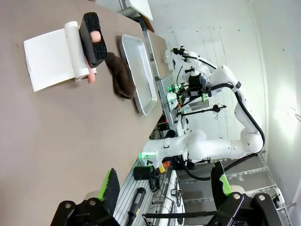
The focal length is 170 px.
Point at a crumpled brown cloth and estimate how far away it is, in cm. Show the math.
Position in the image: (119, 75)
Endpoints: (114, 53), (127, 99)
Size in the image = √((127 - 114)² + (99 - 53)²) = 48 px
Physical size ≈ 17.1 cm
Depth = focal length · physical size / size in the image = 170 · 17.1 / 48 = 60.6 cm
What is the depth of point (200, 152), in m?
0.889
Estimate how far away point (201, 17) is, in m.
3.141
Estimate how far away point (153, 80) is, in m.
0.984
